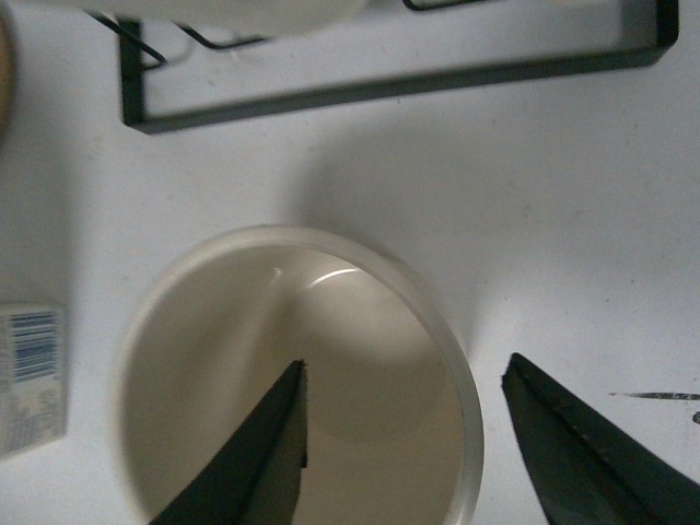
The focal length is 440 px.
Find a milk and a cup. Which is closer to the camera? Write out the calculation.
Milk: pixel (32, 377), depth ≈ 21.0 cm
Cup: pixel (220, 329), depth ≈ 15.2 cm
Compare the depths: 15.2 < 21.0
Closer: cup
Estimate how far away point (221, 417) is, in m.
0.152
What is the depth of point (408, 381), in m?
0.180
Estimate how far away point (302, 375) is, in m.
0.095
